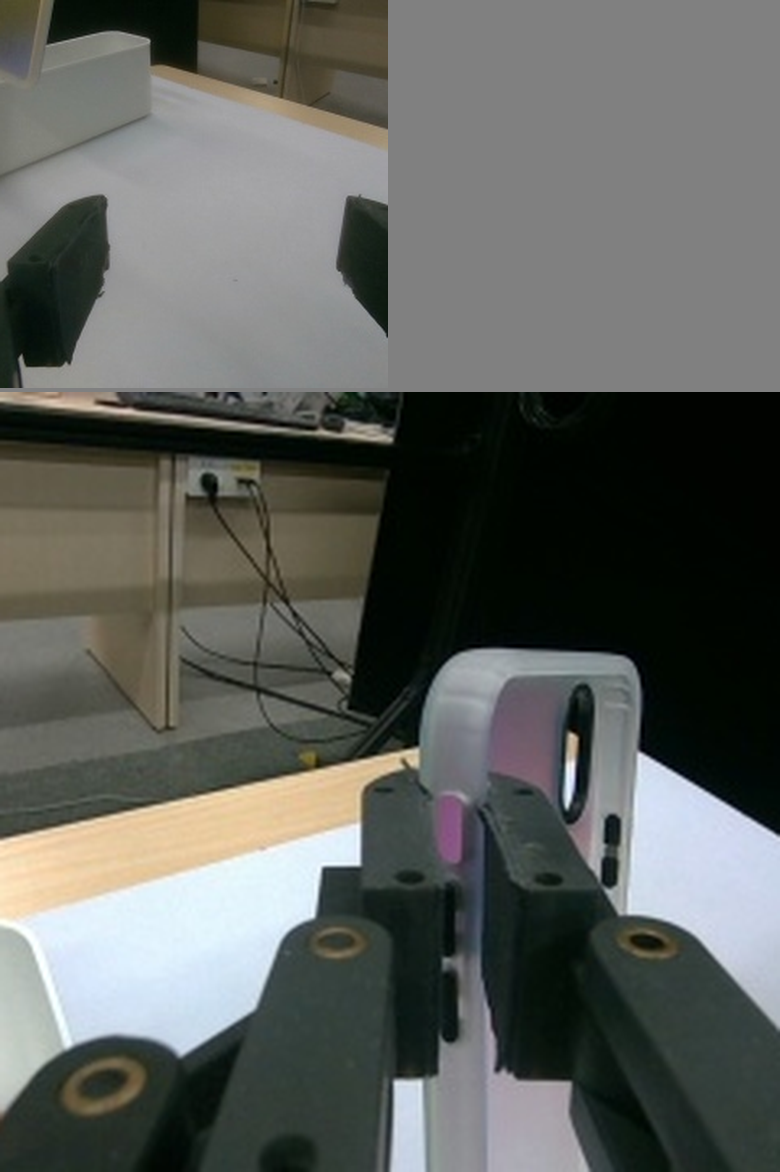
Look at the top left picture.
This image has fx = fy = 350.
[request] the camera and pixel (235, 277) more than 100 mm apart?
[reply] yes
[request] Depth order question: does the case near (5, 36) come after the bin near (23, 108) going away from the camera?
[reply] no
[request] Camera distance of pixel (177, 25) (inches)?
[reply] 45.3 in
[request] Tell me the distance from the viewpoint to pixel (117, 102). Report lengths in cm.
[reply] 41.7 cm
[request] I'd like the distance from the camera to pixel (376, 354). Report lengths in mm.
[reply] 204 mm
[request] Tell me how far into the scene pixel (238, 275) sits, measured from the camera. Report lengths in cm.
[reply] 25.4 cm
